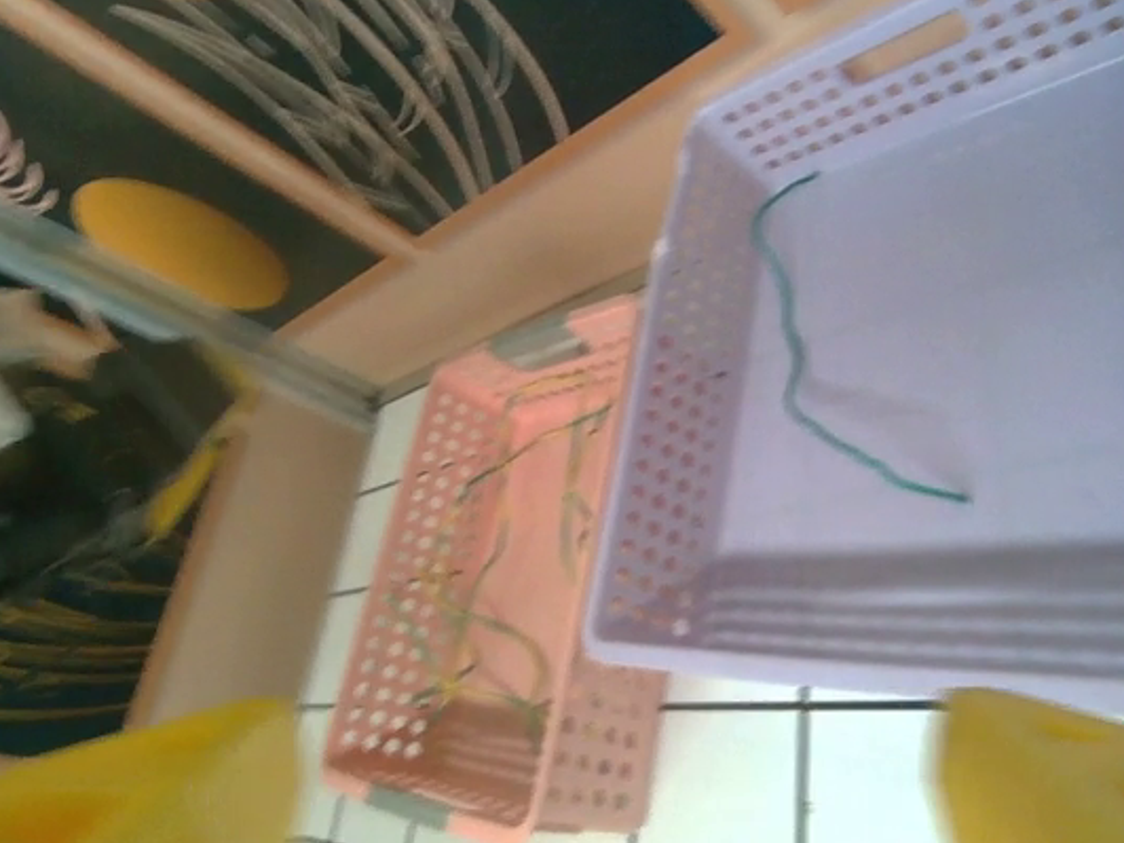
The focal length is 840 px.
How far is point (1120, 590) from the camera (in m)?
0.316
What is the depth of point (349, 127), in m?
0.566
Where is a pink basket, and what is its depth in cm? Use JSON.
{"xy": [478, 727], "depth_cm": 54.4}
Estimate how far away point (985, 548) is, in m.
0.359
